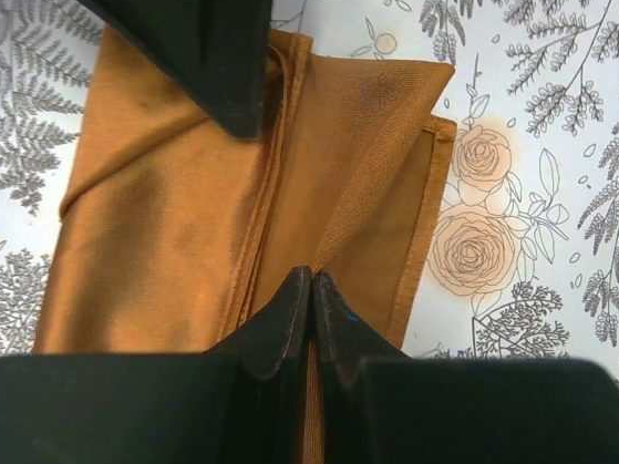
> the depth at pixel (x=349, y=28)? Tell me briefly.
The camera is 18.8 cm from pixel (x=349, y=28).
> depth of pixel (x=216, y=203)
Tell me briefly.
18.3 cm from the camera.
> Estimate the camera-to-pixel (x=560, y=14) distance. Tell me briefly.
It's roughly 18.7 cm from the lens.
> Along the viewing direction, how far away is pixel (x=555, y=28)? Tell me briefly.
Close to 18.7 cm.
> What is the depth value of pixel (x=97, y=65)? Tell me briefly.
17.7 cm or so.
